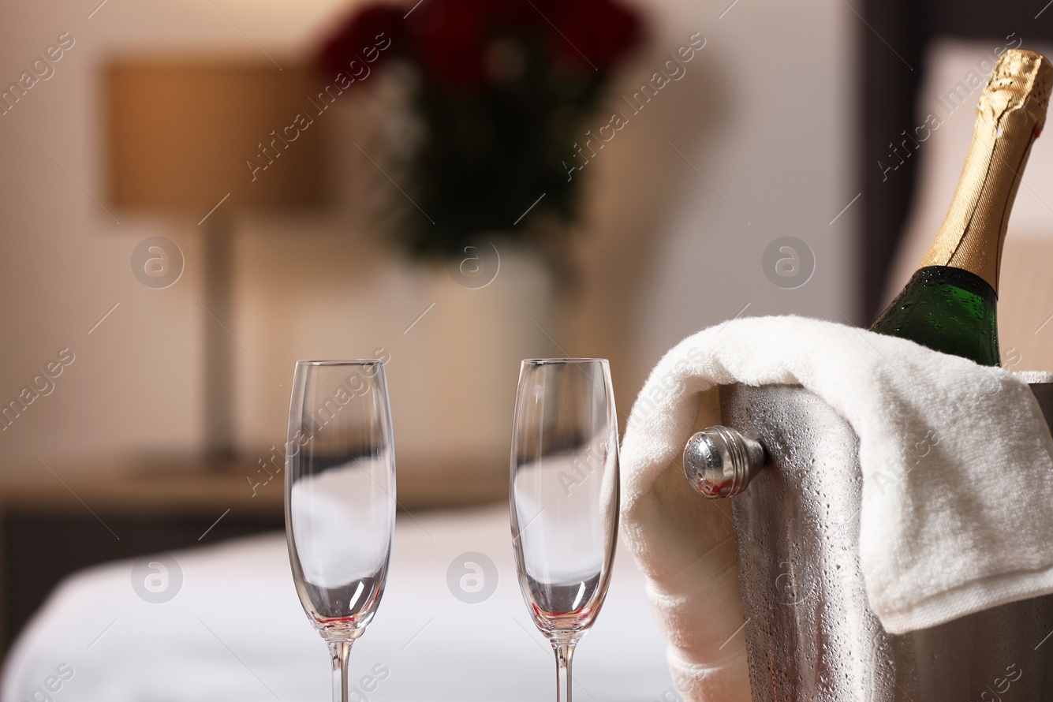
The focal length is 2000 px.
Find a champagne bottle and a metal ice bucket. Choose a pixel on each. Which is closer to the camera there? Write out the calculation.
Champagne bottle: pixel (977, 221), depth ≈ 99.0 cm
Metal ice bucket: pixel (939, 671), depth ≈ 87.8 cm
Depths: 87.8 < 99.0
Answer: metal ice bucket
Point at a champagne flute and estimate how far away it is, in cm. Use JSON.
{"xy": [565, 523], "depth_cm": 89.8}
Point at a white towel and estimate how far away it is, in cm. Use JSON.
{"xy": [918, 490], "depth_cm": 84.5}
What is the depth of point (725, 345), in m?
0.93
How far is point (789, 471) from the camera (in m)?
0.91
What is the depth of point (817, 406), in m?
0.89
